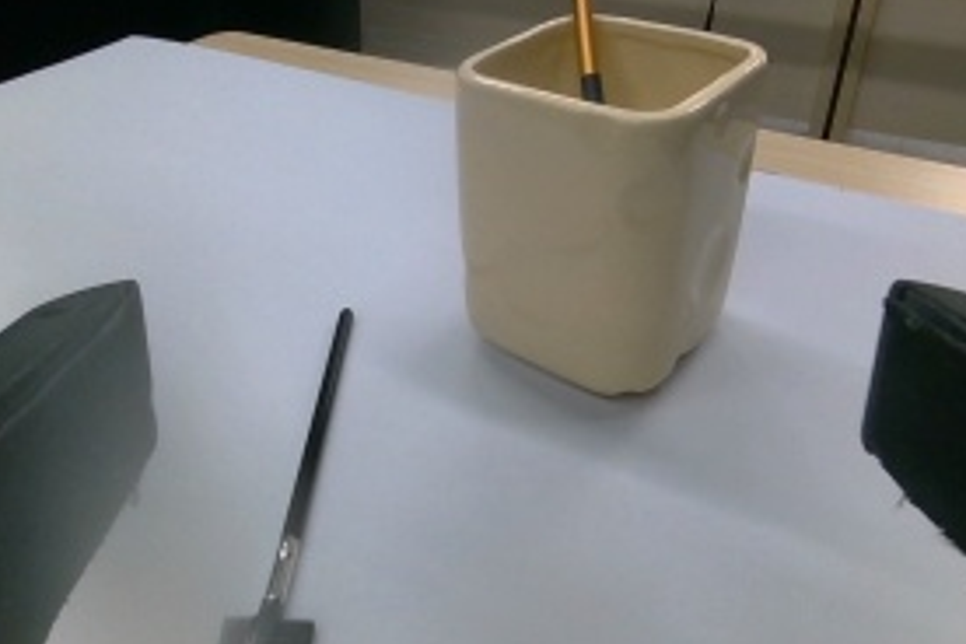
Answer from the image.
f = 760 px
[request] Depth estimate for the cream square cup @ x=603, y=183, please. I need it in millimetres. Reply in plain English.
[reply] Looking through the camera, the cream square cup @ x=603, y=183 is about 221 millimetres away.
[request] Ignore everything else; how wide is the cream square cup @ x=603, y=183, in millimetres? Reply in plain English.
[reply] The cream square cup @ x=603, y=183 measures 95 millimetres across.
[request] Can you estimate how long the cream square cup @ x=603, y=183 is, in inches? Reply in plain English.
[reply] In the real world, the longest dimension of the cream square cup @ x=603, y=183 is about 5.3 inches.
